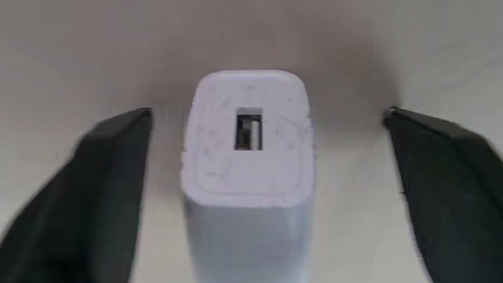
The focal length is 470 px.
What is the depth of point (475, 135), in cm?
8.0
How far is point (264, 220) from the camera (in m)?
0.080
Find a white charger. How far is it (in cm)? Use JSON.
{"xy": [249, 157], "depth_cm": 8.4}
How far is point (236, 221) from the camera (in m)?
0.080
